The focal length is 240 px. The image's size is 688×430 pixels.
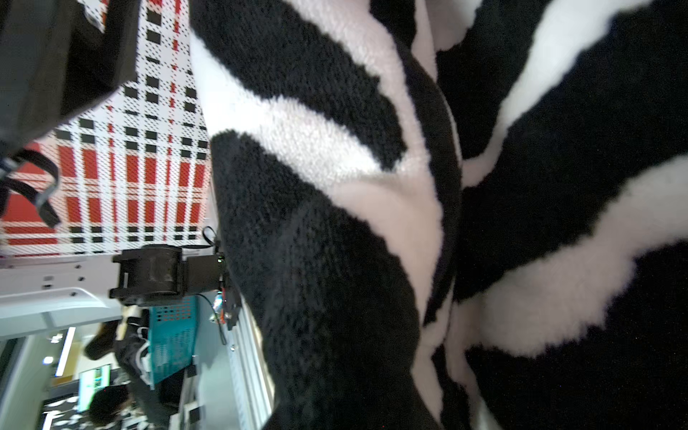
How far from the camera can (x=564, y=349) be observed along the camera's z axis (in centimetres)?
7.8

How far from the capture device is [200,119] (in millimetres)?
609

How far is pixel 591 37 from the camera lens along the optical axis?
0.235 feet

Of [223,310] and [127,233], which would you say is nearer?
[223,310]

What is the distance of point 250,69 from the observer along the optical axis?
0.274 ft

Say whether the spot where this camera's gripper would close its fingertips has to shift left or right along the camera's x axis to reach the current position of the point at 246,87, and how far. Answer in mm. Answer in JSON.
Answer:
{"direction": "left", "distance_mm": 35}

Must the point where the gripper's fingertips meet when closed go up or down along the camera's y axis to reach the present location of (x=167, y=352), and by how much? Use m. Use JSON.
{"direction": "down", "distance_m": 0.328}

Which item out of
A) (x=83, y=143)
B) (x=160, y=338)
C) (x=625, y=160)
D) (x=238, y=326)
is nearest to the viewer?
(x=625, y=160)

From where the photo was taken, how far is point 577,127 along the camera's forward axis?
75 mm

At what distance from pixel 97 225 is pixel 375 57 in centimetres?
83.7

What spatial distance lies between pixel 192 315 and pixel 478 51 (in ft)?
2.748

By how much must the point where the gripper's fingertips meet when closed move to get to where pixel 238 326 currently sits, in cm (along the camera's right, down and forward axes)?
(-17.5, 12.4, 30.5)

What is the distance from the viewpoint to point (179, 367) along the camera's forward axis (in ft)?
2.514

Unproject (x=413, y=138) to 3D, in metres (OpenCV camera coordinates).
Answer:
(0.023, -0.023, 0.079)

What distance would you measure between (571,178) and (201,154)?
0.754 metres

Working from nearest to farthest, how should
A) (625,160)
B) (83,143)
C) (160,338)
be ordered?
1. (625,160)
2. (83,143)
3. (160,338)

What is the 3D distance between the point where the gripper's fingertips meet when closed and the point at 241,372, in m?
0.374

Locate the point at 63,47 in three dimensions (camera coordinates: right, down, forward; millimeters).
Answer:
(-105, -58, 90)

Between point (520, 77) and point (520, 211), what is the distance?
46 millimetres

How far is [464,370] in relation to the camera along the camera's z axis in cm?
10.3

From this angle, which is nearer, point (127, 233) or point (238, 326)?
point (238, 326)

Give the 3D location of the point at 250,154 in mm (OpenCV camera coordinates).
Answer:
(-32, -19, 82)

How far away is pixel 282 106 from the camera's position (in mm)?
80

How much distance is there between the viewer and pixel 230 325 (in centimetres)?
41.9

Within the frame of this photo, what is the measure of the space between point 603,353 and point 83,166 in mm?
816

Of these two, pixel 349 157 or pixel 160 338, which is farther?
pixel 160 338

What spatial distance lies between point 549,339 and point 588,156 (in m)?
0.057
